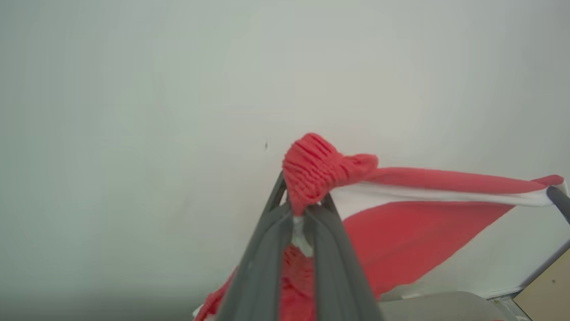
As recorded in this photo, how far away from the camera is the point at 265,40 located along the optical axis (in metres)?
0.298

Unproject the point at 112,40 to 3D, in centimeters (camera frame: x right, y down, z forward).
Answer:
(-17.9, -12.5, 25.5)

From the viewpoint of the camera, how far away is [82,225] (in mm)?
330

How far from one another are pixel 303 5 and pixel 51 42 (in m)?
0.271

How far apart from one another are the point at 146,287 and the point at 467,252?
2.872 ft

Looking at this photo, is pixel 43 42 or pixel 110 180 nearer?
pixel 43 42

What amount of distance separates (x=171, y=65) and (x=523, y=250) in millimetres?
1277

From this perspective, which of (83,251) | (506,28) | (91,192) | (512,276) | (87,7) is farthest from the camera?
(512,276)

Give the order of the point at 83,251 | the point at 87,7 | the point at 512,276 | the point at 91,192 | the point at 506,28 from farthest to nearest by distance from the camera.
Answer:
the point at 512,276, the point at 506,28, the point at 83,251, the point at 91,192, the point at 87,7

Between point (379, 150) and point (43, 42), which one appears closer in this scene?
point (43, 42)

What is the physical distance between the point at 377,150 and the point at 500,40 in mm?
286

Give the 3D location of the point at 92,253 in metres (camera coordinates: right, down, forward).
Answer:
(-0.283, 0.136, 0.355)

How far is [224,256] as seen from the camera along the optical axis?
43.8 centimetres

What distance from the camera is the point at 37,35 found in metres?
0.234

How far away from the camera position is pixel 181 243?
0.396m

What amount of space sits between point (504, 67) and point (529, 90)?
117mm

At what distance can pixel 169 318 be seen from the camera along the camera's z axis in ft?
1.564

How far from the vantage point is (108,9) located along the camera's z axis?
243 millimetres

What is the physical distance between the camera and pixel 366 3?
0.311 m

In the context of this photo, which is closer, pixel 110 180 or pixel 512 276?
pixel 110 180

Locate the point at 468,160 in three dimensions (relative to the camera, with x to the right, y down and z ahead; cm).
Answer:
(41.7, -0.1, 52.5)

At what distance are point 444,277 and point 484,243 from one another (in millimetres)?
167

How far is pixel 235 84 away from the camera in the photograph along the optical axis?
0.312m
